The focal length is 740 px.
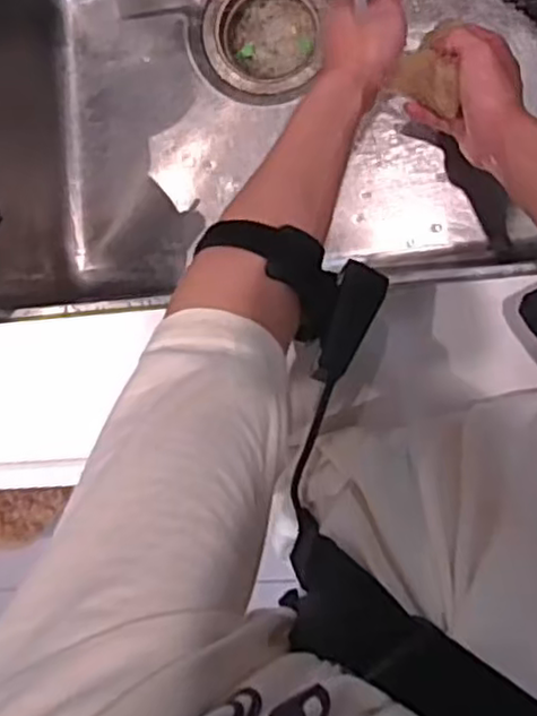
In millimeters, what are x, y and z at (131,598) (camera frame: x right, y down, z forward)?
(-44, 75, 259)

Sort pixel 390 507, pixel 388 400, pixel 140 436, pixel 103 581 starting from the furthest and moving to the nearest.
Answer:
pixel 388 400, pixel 390 507, pixel 140 436, pixel 103 581

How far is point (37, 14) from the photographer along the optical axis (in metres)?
0.691

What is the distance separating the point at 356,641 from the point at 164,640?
0.112 meters

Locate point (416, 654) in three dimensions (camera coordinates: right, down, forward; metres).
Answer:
(0.055, 0.108, 0.307)

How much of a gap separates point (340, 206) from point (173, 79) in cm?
21.7

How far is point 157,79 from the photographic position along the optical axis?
2.396ft

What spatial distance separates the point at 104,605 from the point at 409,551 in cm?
15.5

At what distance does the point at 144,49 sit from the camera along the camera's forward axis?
73.4 cm

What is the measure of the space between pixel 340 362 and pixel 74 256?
398mm

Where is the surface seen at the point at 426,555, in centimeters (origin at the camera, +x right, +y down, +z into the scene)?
(6.8, 8.3, 34.7)

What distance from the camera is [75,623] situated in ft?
0.830

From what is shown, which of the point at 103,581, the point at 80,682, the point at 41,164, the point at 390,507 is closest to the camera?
the point at 80,682

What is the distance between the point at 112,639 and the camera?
0.814 ft

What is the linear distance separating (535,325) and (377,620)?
0.187 metres

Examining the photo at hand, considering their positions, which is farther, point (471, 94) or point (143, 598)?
point (471, 94)

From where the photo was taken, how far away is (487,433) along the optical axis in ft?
1.398

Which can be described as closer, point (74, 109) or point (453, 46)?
point (453, 46)

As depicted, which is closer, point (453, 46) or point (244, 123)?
point (453, 46)

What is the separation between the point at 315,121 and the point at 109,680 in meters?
0.338

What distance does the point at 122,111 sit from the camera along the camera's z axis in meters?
0.735

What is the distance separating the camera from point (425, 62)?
1.843 ft

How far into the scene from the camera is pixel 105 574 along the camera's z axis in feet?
0.875
